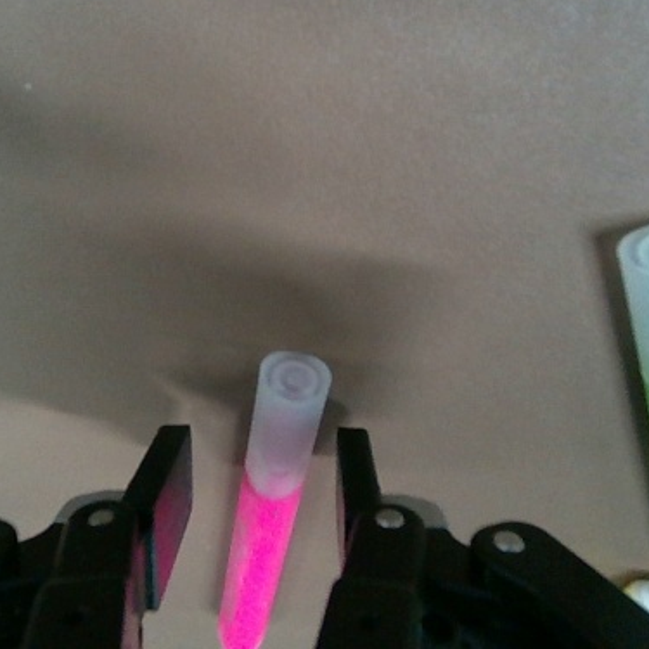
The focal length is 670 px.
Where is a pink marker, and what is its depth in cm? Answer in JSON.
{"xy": [291, 393], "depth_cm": 14.3}
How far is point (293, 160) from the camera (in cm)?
11.7
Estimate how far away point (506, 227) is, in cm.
12.3
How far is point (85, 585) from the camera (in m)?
0.092
